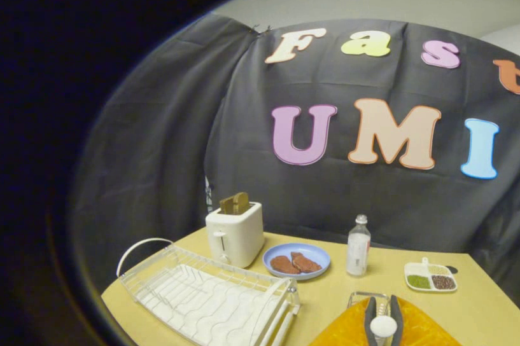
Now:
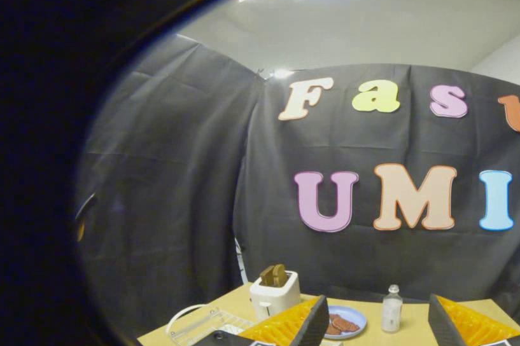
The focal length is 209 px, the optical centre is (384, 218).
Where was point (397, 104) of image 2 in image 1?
[387, 50]
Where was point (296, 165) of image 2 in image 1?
[276, 100]
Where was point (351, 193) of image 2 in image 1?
[328, 125]
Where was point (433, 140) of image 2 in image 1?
[420, 83]
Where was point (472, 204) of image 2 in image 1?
[455, 149]
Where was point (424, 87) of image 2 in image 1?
[418, 40]
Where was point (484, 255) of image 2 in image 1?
[463, 203]
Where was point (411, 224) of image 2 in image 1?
[388, 159]
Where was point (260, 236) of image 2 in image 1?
[230, 175]
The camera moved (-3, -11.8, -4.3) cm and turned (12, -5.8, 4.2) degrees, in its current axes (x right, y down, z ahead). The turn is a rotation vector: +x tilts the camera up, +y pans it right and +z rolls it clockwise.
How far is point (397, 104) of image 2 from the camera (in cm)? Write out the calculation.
Same point in image 1: (387, 50)
Lens distortion: too large to triangulate
Depth ~ 86.0 cm
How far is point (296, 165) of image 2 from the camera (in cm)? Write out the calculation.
Same point in image 1: (276, 100)
Lens distortion: too large to triangulate
Depth ~ 90.0 cm
